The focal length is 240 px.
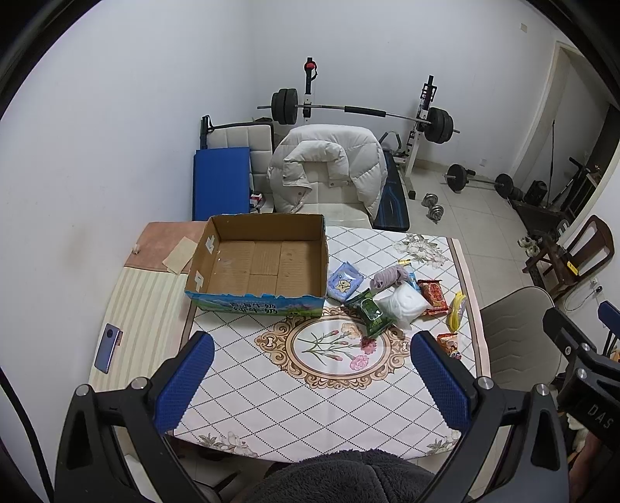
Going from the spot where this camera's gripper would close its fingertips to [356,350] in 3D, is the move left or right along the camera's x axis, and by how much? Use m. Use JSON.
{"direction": "right", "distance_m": 0.096}

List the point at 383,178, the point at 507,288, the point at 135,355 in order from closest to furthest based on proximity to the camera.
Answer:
the point at 135,355, the point at 383,178, the point at 507,288

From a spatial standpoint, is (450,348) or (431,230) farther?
(431,230)

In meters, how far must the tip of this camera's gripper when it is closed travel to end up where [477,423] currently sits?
0.10

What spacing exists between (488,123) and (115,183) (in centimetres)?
262.2

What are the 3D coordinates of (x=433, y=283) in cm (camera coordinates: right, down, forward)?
(33.3, 6.3, 58.9)

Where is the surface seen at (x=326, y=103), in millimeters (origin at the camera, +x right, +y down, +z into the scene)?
(117, -1270, 1605)

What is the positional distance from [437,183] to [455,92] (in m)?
0.90

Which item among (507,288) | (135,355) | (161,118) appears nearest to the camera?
(135,355)

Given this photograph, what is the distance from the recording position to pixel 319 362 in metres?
0.46

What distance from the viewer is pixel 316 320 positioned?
0.52 meters

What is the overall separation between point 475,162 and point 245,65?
223.7cm

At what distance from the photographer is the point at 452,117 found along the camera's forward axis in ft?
4.99

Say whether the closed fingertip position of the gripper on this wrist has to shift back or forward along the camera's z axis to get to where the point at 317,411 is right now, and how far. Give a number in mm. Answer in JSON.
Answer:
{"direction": "forward", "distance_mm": 268}

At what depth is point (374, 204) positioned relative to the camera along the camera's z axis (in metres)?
1.06

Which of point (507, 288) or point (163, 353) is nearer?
point (163, 353)

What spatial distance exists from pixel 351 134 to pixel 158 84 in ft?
2.63

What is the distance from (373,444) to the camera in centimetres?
35.2

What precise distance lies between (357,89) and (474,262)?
157.6cm

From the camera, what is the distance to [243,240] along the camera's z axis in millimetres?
631

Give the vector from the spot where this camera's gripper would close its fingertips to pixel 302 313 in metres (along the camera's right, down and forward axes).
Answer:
(-0.020, 0.078, 0.364)

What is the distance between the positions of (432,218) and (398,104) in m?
0.99

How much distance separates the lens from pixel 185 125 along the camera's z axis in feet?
2.56

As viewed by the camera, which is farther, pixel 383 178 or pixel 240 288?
pixel 383 178

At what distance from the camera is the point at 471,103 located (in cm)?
136.0

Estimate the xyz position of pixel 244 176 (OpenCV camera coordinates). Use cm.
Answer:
(-30.3, -37.8, 98.5)

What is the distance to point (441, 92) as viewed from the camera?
1.36 metres
